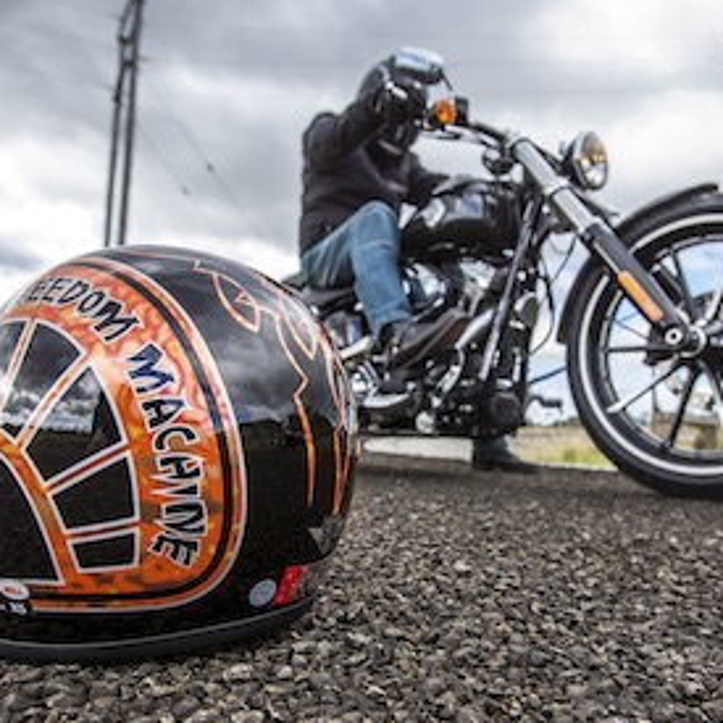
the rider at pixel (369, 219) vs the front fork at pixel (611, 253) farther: The rider
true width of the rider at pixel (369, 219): 0.47 m
